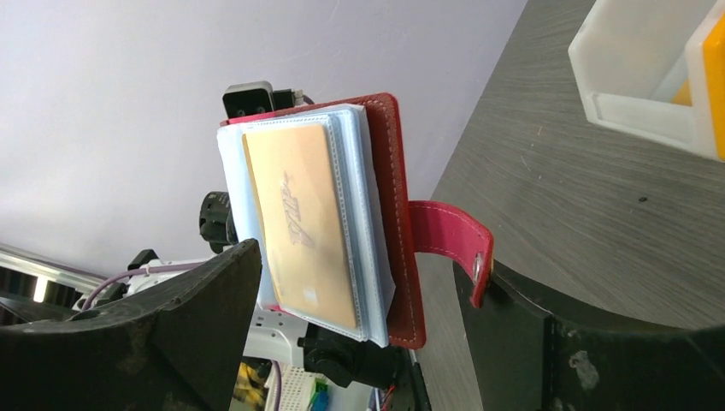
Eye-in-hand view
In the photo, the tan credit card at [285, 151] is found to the left of the gripper.
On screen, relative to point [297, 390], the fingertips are higher.
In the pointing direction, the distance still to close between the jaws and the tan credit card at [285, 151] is 28 millimeters.
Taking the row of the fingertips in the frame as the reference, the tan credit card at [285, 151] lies above it.
